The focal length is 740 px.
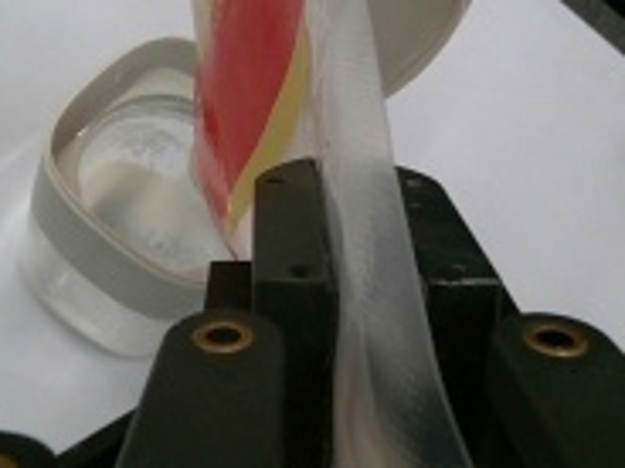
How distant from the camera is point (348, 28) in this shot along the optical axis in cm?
9.6

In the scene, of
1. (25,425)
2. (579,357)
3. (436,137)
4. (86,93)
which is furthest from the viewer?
(436,137)

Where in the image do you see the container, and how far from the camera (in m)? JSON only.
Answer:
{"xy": [117, 205], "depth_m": 0.312}

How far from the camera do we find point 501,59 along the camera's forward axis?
1.427ft

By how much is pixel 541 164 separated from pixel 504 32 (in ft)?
0.285

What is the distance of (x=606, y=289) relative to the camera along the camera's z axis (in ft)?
1.329

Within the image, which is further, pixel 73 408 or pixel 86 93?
pixel 73 408

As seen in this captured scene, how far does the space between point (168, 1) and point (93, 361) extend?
0.182 m

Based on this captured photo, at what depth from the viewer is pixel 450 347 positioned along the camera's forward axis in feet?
0.278

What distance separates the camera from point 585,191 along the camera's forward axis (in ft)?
1.393

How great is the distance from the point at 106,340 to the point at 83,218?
0.291ft

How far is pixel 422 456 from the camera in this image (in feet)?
0.247

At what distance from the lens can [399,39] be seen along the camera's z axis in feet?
0.708

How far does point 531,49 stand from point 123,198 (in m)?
0.270

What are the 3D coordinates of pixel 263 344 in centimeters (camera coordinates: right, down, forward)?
(-0.5, 1.1, 7.6)

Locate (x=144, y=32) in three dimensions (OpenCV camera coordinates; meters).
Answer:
(-0.081, -0.097, 0.347)

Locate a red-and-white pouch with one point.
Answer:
(270, 25)

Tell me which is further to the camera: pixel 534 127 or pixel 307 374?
pixel 534 127

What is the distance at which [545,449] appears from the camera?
65mm
